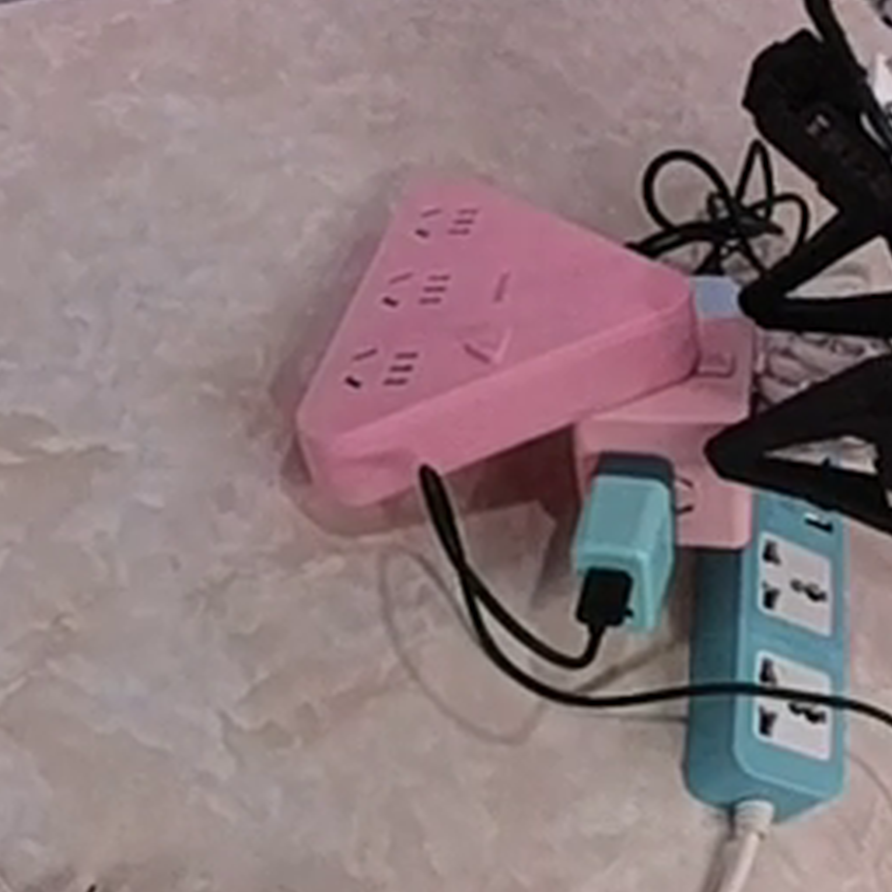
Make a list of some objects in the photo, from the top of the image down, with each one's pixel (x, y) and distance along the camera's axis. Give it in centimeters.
- black cable: [743, 211], 52.5 cm
- pink charger block: [484, 323], 39.1 cm
- pink charger block: [673, 425], 38.9 cm
- blue power strip: [774, 610], 42.9 cm

